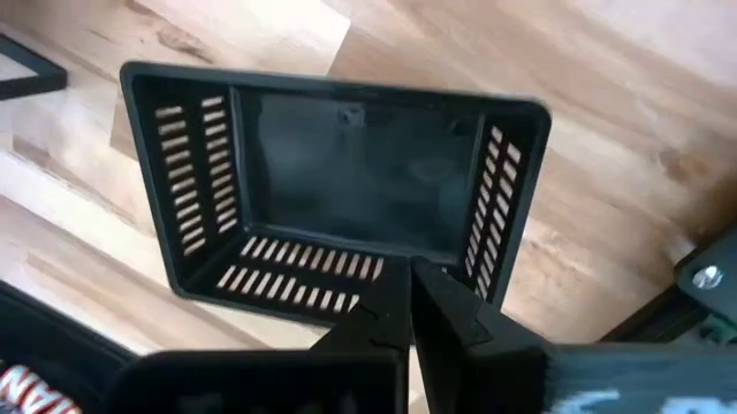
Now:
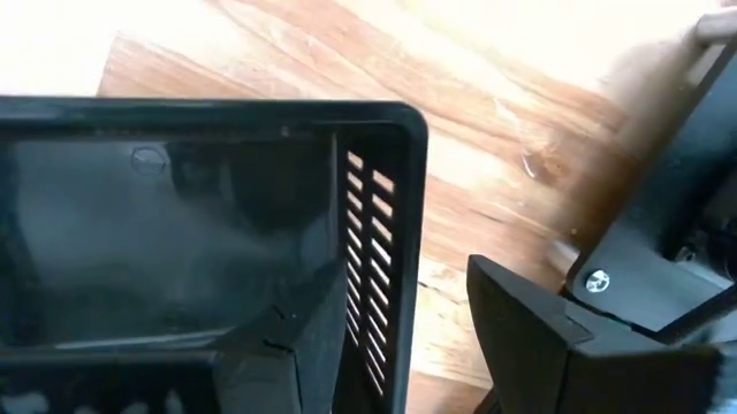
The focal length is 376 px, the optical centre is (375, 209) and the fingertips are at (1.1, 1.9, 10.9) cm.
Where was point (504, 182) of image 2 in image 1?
[632, 173]
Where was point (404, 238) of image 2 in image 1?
[519, 199]
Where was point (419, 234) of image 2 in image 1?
[531, 199]
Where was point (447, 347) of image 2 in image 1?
[547, 305]
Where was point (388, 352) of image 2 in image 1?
[492, 280]
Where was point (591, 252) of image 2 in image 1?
[704, 249]
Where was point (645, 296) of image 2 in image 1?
out of view
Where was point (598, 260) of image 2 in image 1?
[713, 259]
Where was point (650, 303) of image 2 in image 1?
out of view
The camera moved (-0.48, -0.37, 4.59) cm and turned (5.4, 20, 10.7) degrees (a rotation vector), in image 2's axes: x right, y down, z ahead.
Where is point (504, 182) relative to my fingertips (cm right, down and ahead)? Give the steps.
In image 1: (632, 173)
Lens distortion: small
Without the rotation = (632, 173) rotated by (-5.4, -20, -10.7) degrees = (465, 183)
Disparity in x = 465 - 504 = -39 px
Pixels from centre = 465 - 375 = 90 px
Depth = (focal length × move right - pixels from centre × move ahead) / disparity = (376 × (-0.48) - 90 × 4.59) / (-39) = (-180.48 - 413.1) / (-39) = -593.58 / (-39) = 15.2 cm
Right of the camera = (x - centre x) × depth / focal length = (504 - 375) × 15.2 / 376 = 5.2 cm
Down from the camera = (y - centre y) × depth / focal length = (182 - 209) × 15.2 / 376 = -1.1 cm
Offset = (right, down, depth) - fingertips = (5.2, -1.1, 15.2) - (1.1, 1.9, 10.9) = (4.1, -3.0, 4.3) cm
Between the fingers? no
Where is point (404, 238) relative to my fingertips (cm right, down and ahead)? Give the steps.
In image 1: (519, 199)
Lens distortion: small
Without the rotation = (519, 199) rotated by (-5.4, -20, -10.7) degrees = (381, 221)
Disparity in x = 381 - 404 = -23 px
Pixels from centre = 381 - 375 = 6 px
Depth = (focal length × move right - pixels from centre × move ahead) / disparity = (376 × (-0.48) - 6 × 4.59) / (-23) = (-180.48 - 27.54) / (-23) = -208.02 / (-23) = 9.0 cm
Right of the camera = (x - centre x) × depth / focal length = (404 - 375) × 9.0 / 376 = 0.7 cm
Down from the camera = (y - centre y) × depth / focal length = (238 - 209) × 9.0 / 376 = 0.7 cm
Offset = (right, down, depth) - fingertips = (0.7, 0.7, 9.0) - (1.1, 1.9, 10.9) = (-0.4, -1.2, -1.9) cm
Between the fingers? maybe
